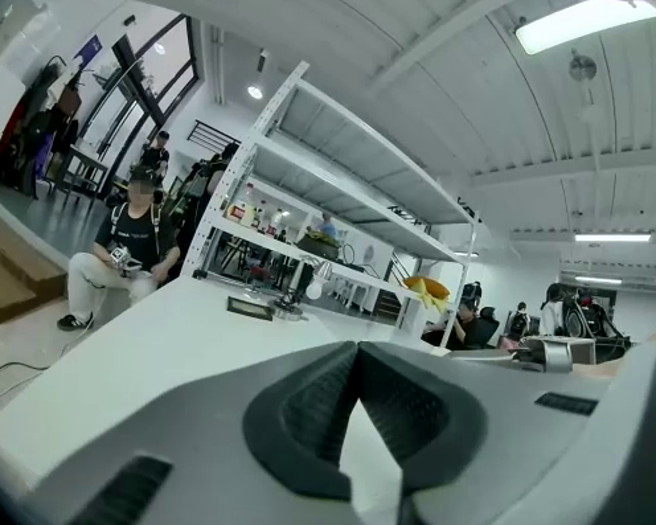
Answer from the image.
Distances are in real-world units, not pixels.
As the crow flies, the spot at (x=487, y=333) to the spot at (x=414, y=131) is 2.52 m.
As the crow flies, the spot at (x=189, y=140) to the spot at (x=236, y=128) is 1.49 m.
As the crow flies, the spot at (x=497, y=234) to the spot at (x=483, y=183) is 1.46 m.
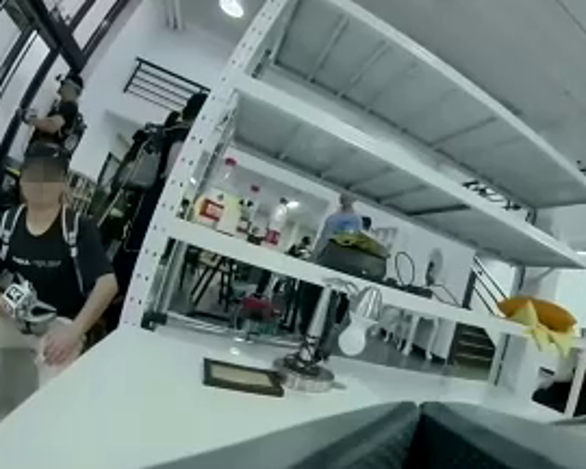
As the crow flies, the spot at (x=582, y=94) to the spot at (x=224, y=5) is 5.72 m.
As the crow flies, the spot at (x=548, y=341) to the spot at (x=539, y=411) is 0.47 m.
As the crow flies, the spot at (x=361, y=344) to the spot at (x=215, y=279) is 3.53 m.
